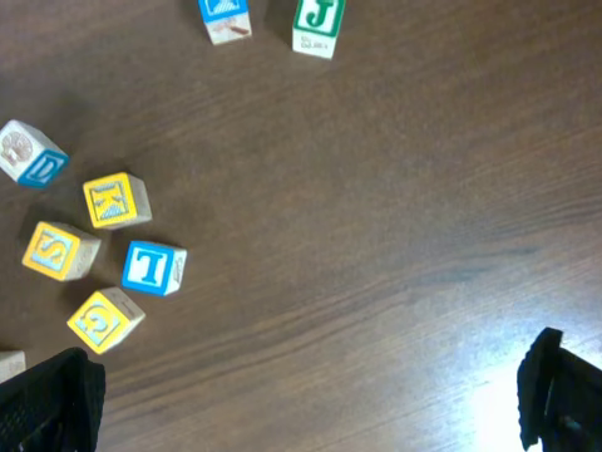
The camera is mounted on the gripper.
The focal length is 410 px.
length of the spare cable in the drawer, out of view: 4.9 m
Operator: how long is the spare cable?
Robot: the spare cable is 4.9 m long.
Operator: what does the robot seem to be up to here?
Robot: probably picking up or sorting letter blocks
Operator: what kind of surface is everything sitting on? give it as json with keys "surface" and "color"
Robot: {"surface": "wood-grain surface", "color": "dark brown"}
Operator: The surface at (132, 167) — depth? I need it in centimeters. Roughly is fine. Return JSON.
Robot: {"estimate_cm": 29}
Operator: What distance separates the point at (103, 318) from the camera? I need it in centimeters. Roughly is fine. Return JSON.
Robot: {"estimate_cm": 26}
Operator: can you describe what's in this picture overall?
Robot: several small cube blocks with colored letters on them are scattered over a dark brown wood-grain surface, mostly toward the left and top. two black gripper fingers poke in at the bottom corners. there's a bright patch of reflected light at the lower right.
